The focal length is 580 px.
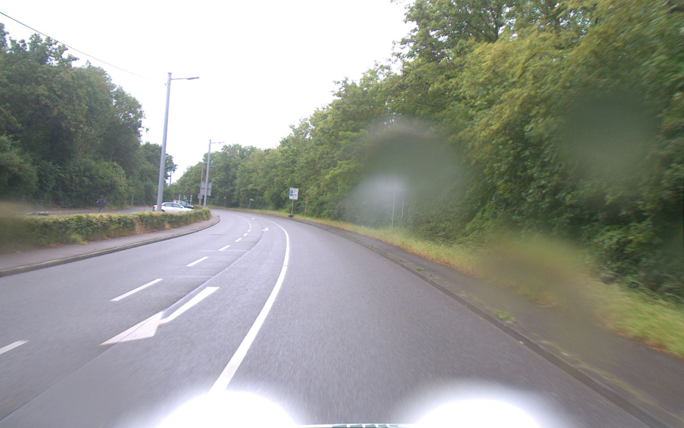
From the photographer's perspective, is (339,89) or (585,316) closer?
(585,316)

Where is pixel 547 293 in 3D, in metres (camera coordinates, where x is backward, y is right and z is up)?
(-9.87, 3.42, -1.34)

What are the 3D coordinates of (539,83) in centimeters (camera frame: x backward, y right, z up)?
(-1403, 467, 295)

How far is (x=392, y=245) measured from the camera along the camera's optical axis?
975 inches

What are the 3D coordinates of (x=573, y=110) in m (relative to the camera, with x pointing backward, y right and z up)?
(-12.34, 4.84, 2.04)

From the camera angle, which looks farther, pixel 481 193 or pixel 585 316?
pixel 481 193

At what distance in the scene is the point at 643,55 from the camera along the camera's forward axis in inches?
397

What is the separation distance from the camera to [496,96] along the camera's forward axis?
16230 millimetres

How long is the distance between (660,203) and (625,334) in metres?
3.52

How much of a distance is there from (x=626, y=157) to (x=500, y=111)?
550 centimetres

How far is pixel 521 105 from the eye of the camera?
13816mm

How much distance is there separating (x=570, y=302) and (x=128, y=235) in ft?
69.2

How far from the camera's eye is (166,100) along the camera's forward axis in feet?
114

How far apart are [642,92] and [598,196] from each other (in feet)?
7.37

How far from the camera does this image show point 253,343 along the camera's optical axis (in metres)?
6.74

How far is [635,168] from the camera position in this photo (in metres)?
10.7

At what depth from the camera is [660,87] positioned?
10398 millimetres

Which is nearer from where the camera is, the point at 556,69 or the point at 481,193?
the point at 556,69

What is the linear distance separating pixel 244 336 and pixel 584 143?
8.14 meters

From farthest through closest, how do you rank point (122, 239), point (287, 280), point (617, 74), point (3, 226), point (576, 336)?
point (122, 239)
point (3, 226)
point (287, 280)
point (617, 74)
point (576, 336)

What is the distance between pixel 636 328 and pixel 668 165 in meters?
4.89

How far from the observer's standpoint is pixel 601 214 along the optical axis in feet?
38.6

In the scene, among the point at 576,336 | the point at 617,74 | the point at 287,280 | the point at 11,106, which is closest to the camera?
the point at 576,336
